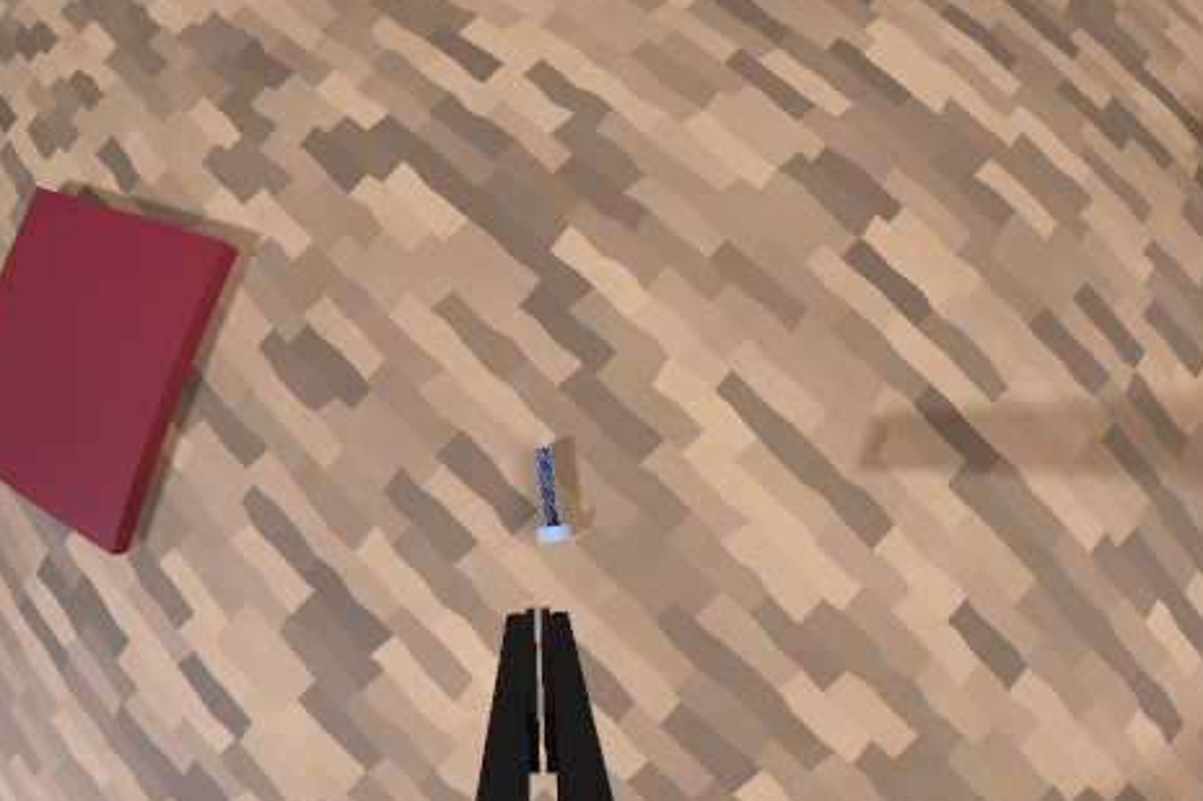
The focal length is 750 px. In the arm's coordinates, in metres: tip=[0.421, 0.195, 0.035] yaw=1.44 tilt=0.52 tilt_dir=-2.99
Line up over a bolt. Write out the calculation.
Bolt: at (548, 499)
Spot straight below the gripper: (581, 596)
Gap right in the picture ~ -0.007 m
Gap up in the picture ~ 0.023 m
Picture right, in the arm's axes = (cos(yaw), sin(yaw)) = (cos(1.44), sin(1.44)) = (0.130, 0.991)
Picture up, in the arm's axes = (-sin(yaw), cos(yaw)) = (-0.991, 0.130)
Move = gap right * picture right + gap up * picture up = -0.007 * (0.130, 0.991) + 0.023 * (-0.991, 0.130) = (-0.024, -0.004) m
Goal = tip + move = (0.421, 0.195) + (-0.024, -0.004) = (0.397, 0.191) m
Distance to move = sqrt((-0.024)**2 + (-0.004)**2) = 0.024 m
Lined up before the move (within 0.02 m)? 0.024 >= 0.02, so no
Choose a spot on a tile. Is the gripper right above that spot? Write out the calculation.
Tile: at (86, 359)
Spot straight below the gripper: (581, 596)
Gap right in the picture ~ -0.144 m
Gap up in the picture ~ 0.067 m
Picture right, in the arm's axes = (cos(yaw), sin(yaw)) = (cos(1.44), sin(1.44)) = (0.130, 0.991)
Picture up, in the arm's axes = (-sin(yaw), cos(yaw)) = (-0.991, 0.130)
Move = gap right * picture right + gap up * picture up = -0.144 * (0.130, 0.991) + 0.067 * (-0.991, 0.130) = (-0.085, -0.134) m
Goal = tip + move = (0.421, 0.195) + (-0.085, -0.134) = (0.336, 0.061) m
Distance to move = sqrt((-0.085)**2 + (-0.134)**2) = 0.159 m
Lined up (within 0.02 m)? 0.159 >= 0.02, so no
